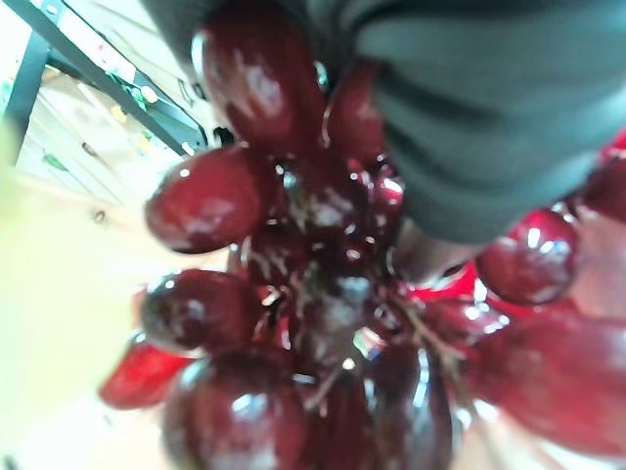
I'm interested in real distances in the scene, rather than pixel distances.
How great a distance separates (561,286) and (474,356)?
0.099 feet

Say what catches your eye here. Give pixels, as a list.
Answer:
- grapes (323, 284)

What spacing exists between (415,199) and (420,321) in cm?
4.0

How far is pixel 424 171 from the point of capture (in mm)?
58

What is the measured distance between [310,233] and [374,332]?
3.6 centimetres

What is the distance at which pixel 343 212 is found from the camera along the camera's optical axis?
0.078 metres

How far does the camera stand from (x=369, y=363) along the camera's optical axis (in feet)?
0.281

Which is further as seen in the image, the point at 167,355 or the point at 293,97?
the point at 167,355

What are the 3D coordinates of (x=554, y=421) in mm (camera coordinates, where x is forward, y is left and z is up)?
(66, -51, -37)

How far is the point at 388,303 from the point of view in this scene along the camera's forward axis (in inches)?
3.57

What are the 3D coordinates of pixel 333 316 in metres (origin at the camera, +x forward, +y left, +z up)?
(0.082, -0.004, -0.017)

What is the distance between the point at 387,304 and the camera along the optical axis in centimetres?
9.0

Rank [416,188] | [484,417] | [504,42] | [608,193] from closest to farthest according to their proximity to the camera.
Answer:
[504,42] → [416,188] → [608,193] → [484,417]

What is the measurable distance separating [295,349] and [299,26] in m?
0.078

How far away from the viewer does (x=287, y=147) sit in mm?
78

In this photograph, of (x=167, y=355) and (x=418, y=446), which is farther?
(x=167, y=355)

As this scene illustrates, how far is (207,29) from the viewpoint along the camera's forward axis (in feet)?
0.210

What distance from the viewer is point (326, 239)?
83 millimetres
